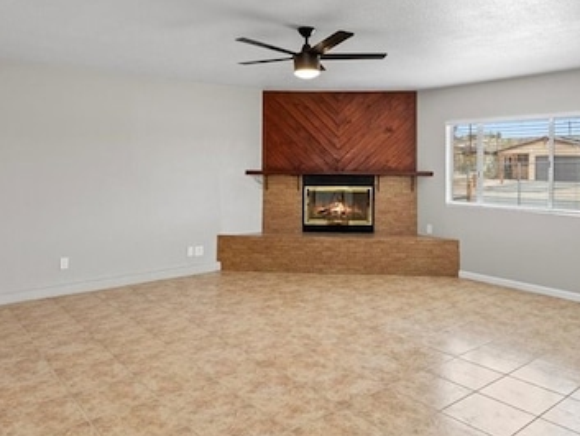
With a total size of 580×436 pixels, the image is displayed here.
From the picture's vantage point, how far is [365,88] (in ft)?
19.9

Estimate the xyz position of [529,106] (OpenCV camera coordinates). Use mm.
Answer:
(2798, -1308, 5153)

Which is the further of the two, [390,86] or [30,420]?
[390,86]

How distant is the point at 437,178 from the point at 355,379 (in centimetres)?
376

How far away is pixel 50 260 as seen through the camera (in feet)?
17.1

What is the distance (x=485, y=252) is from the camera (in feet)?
18.9

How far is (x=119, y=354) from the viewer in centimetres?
369

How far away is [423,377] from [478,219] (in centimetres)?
314

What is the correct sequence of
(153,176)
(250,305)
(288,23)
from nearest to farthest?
(288,23) < (250,305) < (153,176)

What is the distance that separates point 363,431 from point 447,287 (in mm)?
3308

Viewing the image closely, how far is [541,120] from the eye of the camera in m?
5.19

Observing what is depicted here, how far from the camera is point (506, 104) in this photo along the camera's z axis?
537 cm

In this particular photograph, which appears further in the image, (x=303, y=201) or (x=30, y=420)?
(x=303, y=201)

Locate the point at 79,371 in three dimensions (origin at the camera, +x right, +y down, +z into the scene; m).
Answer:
(-1.46, 1.04, 3.41)

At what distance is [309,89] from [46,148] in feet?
11.1

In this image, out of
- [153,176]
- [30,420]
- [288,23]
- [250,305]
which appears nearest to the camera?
[30,420]

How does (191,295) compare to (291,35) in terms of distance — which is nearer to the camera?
(291,35)

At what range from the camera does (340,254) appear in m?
6.24

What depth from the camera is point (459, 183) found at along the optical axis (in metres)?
6.14

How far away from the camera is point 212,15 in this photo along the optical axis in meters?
3.19

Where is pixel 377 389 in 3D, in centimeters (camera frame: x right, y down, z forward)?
(57, 109, 308)

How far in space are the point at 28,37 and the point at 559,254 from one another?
5677mm

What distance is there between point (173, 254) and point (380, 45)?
12.1 feet
